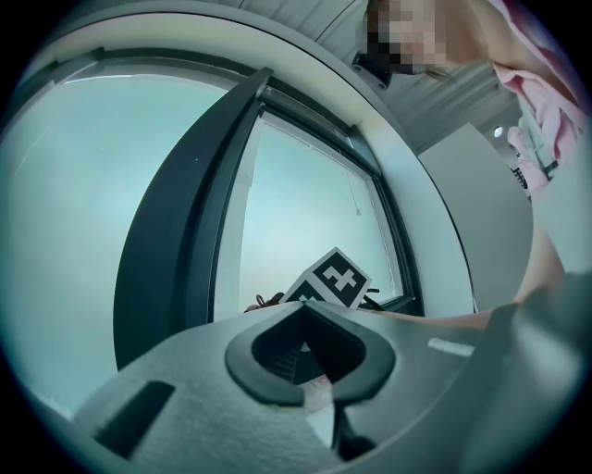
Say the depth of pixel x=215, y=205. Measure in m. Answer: 0.211 m
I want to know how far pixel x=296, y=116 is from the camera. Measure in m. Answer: 0.493 m
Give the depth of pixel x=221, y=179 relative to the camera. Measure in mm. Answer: 231 mm
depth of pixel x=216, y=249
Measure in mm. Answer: 204 mm
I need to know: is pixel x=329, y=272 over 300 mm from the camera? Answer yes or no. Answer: No
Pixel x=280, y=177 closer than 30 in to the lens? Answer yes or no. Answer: Yes
